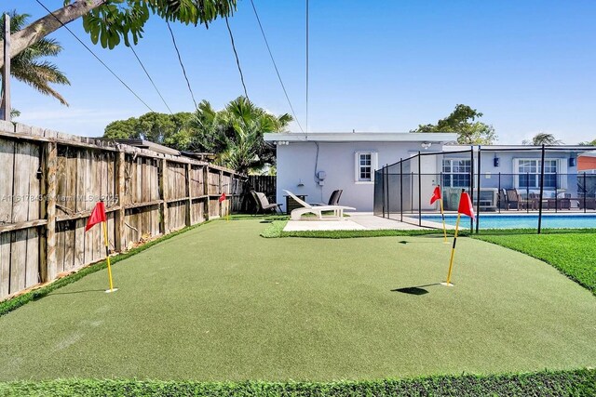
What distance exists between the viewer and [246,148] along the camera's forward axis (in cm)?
1727

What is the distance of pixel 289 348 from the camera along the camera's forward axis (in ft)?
7.29

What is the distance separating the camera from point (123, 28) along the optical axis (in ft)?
10.2

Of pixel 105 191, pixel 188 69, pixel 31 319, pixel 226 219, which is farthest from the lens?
pixel 226 219

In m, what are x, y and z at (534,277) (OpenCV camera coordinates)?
(2.92, 0.98, 3.97)

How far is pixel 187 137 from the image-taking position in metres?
29.0

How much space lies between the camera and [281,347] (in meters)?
2.24

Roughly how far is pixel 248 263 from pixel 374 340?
2734mm

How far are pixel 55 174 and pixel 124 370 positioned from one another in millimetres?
2961

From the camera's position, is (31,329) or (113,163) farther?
(113,163)

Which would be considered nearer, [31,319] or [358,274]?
[31,319]

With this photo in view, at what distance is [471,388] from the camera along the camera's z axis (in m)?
1.74

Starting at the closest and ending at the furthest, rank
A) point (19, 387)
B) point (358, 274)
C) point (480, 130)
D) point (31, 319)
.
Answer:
point (19, 387) < point (31, 319) < point (358, 274) < point (480, 130)

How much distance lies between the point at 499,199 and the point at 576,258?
9.08m

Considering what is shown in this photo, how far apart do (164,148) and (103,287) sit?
9096 millimetres

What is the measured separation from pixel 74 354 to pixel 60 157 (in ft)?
9.47

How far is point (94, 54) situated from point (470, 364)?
35.3ft

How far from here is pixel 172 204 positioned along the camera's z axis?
327 inches

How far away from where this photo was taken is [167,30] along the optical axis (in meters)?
7.30

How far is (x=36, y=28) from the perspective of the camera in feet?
10.4

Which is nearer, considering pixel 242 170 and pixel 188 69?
pixel 188 69

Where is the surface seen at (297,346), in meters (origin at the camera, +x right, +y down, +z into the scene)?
(0.00, 1.04, 2.25)

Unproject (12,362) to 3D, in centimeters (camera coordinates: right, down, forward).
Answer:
(-185, 106, 208)
